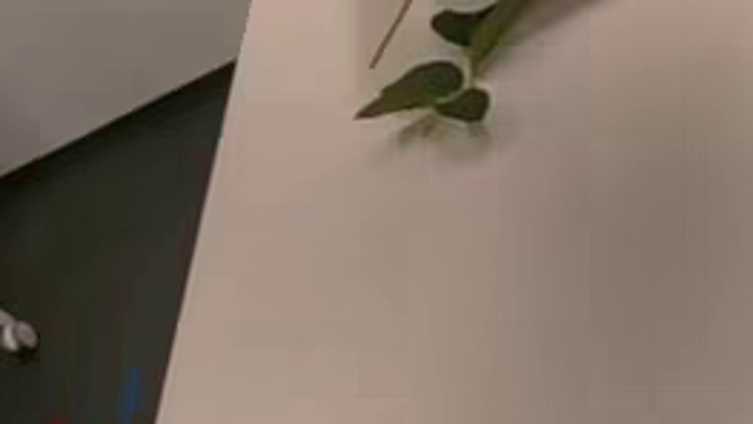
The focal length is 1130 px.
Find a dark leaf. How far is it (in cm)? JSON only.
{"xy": [422, 87], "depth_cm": 62.7}
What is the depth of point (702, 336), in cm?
42.6
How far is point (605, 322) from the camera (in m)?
0.45
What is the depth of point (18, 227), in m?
2.68
